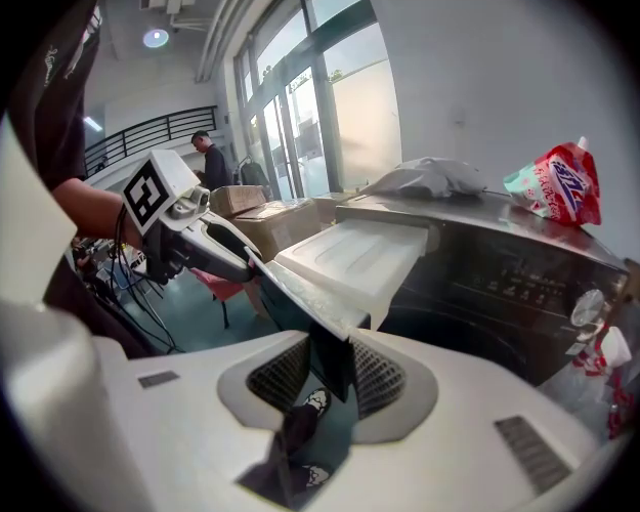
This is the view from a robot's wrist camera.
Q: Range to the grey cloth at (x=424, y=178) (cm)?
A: About 29.0 cm.
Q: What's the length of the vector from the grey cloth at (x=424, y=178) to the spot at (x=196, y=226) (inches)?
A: About 17.2 in.
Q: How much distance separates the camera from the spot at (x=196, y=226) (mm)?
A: About 160 mm.
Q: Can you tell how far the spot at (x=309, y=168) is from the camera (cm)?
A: About 198.4 cm.
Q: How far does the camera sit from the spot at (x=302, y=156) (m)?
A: About 1.968 m.
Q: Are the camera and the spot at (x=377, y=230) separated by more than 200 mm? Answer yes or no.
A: Yes.
